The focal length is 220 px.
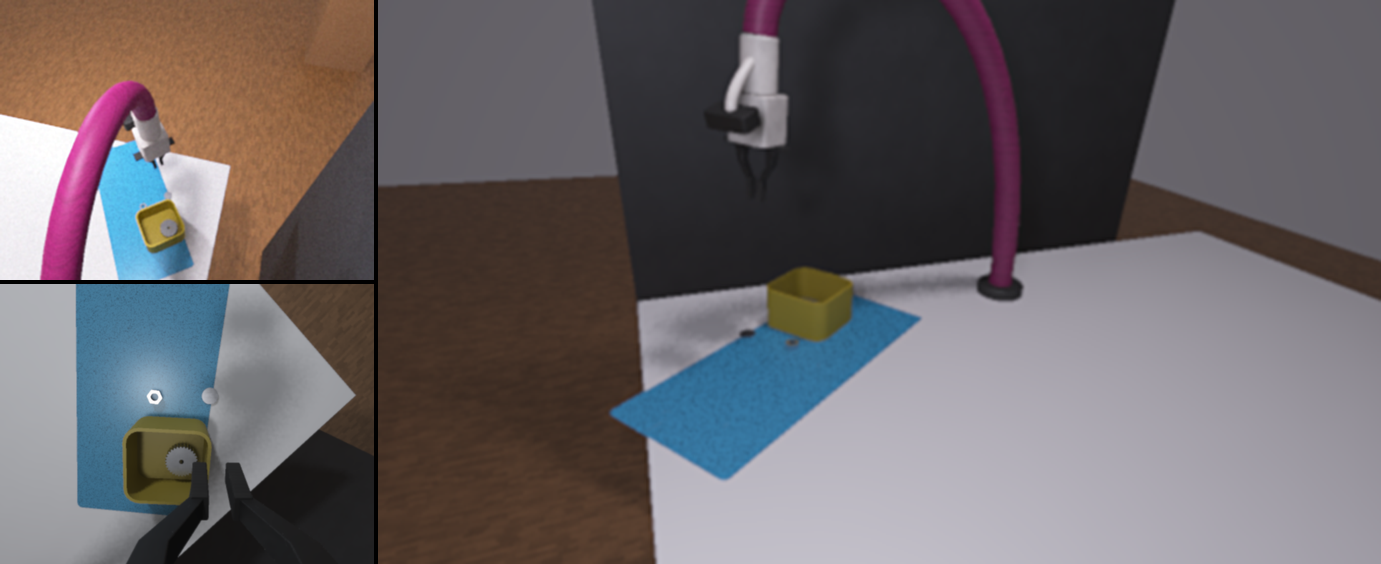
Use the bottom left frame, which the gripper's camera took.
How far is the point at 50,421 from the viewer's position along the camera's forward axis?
349 mm

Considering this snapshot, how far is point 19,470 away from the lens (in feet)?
1.220

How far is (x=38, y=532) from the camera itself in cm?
40.4

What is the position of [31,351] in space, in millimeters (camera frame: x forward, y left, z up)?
(321, 225, 106)

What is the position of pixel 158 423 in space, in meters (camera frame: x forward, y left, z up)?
(0.305, 0.040, 0.001)

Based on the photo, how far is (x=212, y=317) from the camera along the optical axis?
30.6 cm

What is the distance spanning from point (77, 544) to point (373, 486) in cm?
65.2

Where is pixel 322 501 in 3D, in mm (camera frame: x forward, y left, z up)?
(566, -366, -208)

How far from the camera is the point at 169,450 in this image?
1.122 ft

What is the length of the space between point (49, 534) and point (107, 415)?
0.260m

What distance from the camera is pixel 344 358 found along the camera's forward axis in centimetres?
112.2

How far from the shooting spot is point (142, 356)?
321mm

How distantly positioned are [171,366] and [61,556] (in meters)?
0.413

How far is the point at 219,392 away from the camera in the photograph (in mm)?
335

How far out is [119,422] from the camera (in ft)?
1.141
